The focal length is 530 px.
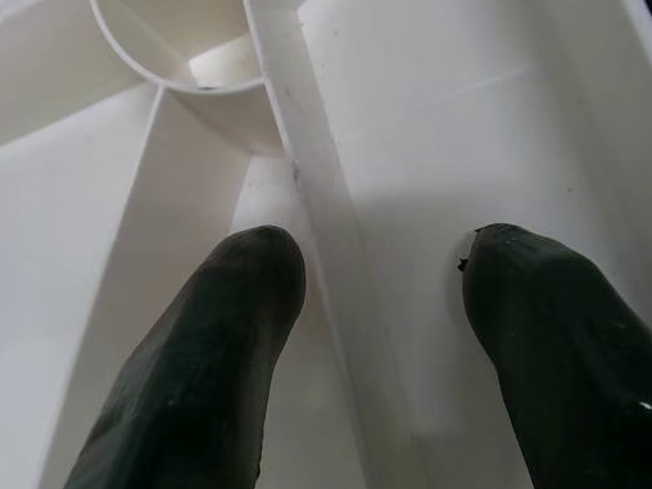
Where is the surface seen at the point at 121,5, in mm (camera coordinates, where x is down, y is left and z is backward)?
(-57, 49, -121)

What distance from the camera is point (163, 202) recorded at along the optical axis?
117 millimetres

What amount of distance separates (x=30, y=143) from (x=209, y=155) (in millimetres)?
80

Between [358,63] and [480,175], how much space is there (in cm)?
4.1

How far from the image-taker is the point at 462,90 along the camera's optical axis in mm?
112

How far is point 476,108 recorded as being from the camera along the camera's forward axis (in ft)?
0.364

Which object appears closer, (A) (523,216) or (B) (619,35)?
(B) (619,35)

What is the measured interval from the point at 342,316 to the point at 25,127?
0.416 feet

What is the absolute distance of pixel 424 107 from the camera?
116 millimetres

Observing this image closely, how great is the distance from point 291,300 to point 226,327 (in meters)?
0.026

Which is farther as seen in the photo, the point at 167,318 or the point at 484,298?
the point at 484,298

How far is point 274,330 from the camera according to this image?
0.270 feet

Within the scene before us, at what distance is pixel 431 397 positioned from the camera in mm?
109

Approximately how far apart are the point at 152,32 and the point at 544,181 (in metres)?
0.103

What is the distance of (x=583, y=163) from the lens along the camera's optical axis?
0.100m

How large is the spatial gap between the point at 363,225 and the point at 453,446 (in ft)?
0.164

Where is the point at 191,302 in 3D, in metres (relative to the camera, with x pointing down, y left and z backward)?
(0.008, 0.018, -0.070)

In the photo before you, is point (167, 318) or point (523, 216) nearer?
point (167, 318)

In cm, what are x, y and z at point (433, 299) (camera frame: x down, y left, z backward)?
(1.2, -2.3, -10.9)

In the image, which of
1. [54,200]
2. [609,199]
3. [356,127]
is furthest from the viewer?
[54,200]

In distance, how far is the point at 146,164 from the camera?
11.3cm

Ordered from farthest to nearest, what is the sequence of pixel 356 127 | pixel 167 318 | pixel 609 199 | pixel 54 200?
pixel 54 200 → pixel 356 127 → pixel 609 199 → pixel 167 318

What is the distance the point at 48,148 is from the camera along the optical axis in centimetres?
16.4
